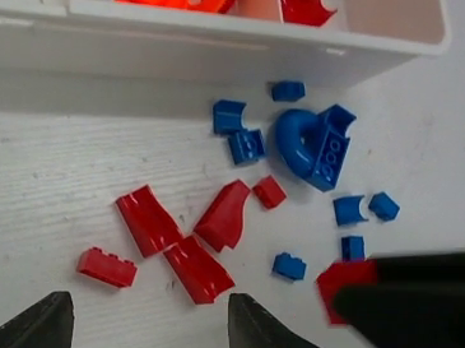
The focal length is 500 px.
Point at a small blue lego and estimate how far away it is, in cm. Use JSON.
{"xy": [384, 207], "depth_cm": 29.9}
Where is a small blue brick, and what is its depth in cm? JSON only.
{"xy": [284, 89], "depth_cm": 28.0}
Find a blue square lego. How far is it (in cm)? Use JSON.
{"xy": [247, 140], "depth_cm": 26.8}
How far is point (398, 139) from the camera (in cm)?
32.1
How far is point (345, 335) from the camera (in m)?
0.285
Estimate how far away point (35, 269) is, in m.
0.226
